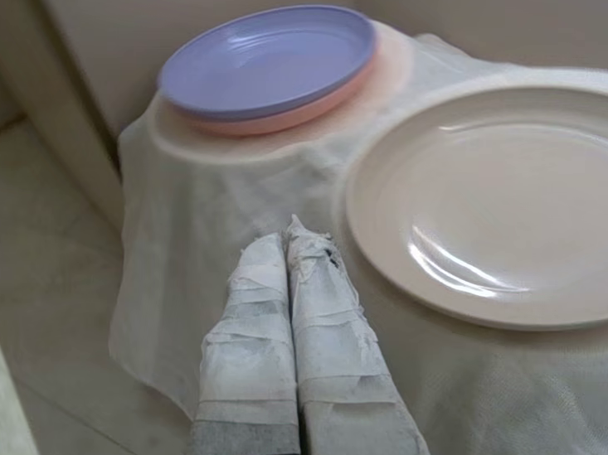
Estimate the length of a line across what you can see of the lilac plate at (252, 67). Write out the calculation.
Actual size: about 19.9 cm
Edges: (163, 93), (375, 32)
Size in pixels = sqrt((375 - 163)^2 + (93 - 32)^2) = 221 px
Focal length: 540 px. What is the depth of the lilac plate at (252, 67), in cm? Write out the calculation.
Depth = focal length * actual size / size in pixels = 540 * 19.9 / 221 = 48.6 cm
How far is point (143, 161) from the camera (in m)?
0.514
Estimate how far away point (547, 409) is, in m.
0.255
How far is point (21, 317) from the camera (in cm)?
116.3
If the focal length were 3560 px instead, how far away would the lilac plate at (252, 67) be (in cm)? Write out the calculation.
Depth = focal length * actual size / size in pixels = 3560 * 19.9 / 221 = 320.6 cm
